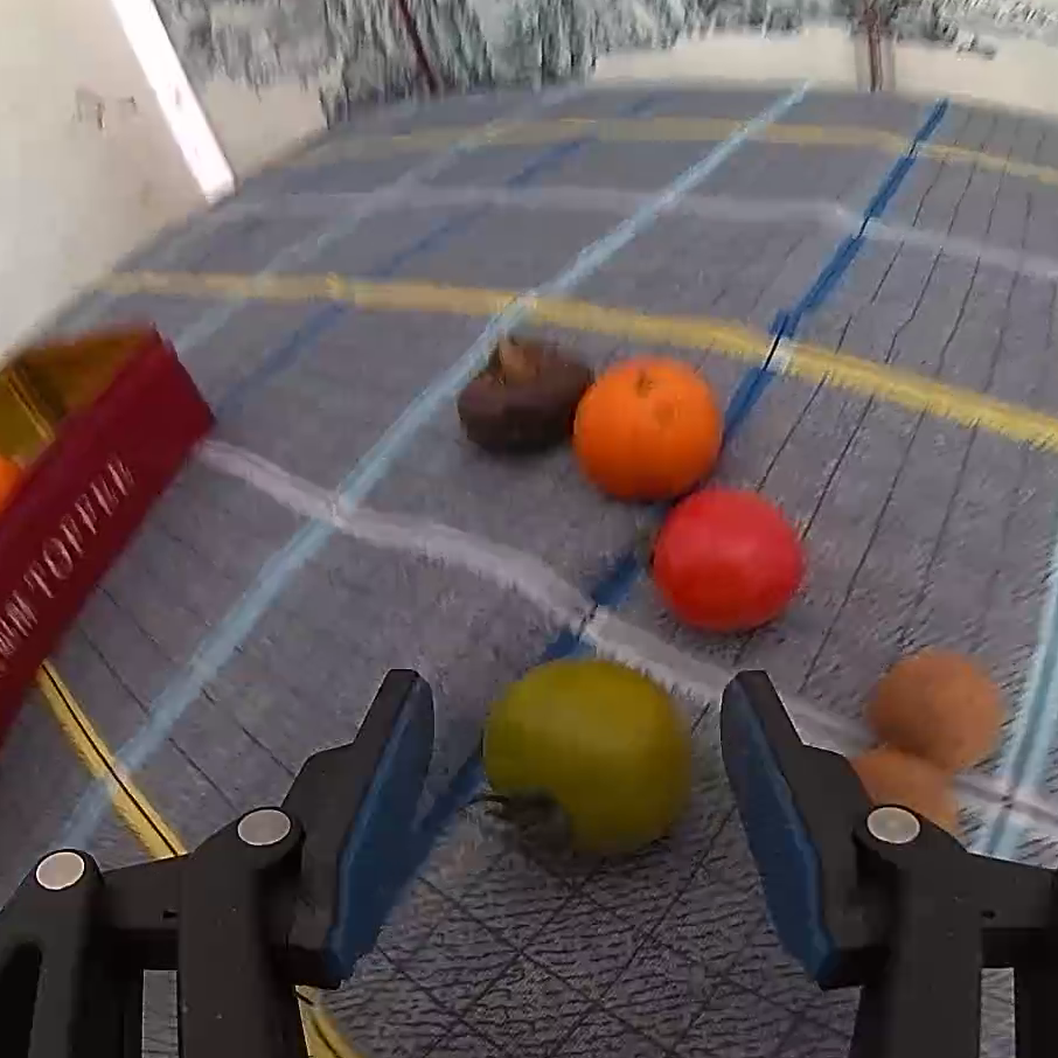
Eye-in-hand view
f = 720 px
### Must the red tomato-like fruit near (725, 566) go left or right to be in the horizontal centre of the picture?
left

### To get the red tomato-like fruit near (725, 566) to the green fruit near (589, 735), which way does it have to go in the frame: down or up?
down

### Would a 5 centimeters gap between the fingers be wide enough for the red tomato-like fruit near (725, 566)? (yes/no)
yes

